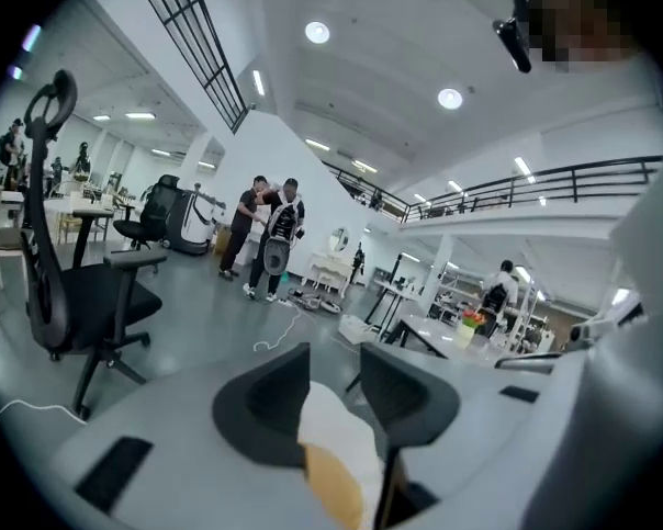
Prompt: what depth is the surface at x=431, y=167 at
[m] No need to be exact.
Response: around 4.7 m

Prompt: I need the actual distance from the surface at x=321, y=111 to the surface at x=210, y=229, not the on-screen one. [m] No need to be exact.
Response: around 6.1 m

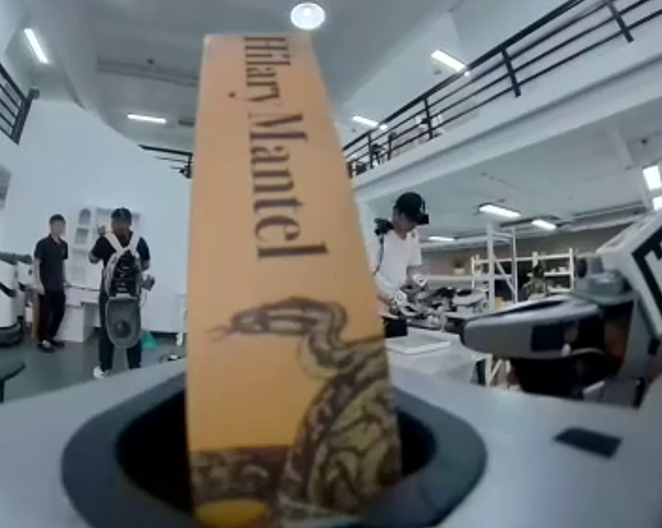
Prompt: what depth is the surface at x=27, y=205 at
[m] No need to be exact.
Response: around 2.6 m

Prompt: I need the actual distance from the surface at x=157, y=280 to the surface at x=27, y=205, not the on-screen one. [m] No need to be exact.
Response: around 2.3 m

